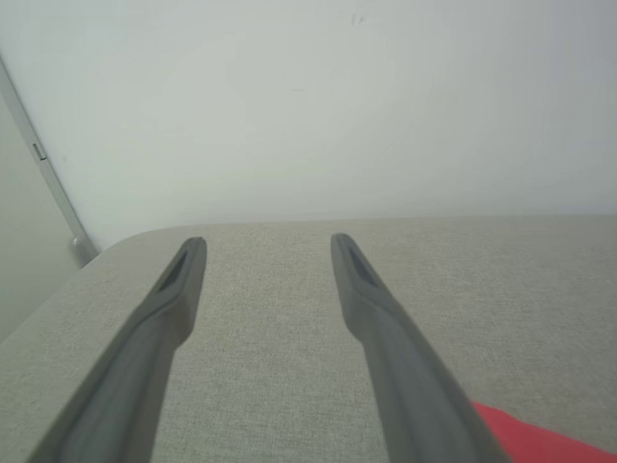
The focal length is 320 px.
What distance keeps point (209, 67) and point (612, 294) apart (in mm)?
585

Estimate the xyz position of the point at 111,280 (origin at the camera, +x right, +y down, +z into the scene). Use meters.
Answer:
(-0.246, 0.062, 0.376)

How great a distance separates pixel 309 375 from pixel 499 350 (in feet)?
0.469

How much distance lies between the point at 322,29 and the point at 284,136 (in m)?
0.174

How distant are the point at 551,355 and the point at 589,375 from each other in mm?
24

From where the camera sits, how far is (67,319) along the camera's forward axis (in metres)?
0.322

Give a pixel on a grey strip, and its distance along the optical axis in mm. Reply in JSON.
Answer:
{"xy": [36, 151], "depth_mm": 605}

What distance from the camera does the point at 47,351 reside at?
28.4cm

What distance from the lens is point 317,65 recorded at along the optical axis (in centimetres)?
48.4

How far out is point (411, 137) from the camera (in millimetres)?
529

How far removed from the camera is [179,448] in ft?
0.659

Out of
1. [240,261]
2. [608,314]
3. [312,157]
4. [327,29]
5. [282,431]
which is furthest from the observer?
[312,157]

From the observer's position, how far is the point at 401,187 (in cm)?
57.8

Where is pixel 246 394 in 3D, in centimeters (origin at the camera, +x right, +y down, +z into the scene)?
(-4.5, 11.9, 22.9)

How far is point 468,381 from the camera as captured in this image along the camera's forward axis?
225 mm

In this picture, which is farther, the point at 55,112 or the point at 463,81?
the point at 55,112

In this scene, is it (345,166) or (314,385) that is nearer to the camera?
(314,385)

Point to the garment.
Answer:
(549, 441)

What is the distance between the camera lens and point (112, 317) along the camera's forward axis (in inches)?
12.30
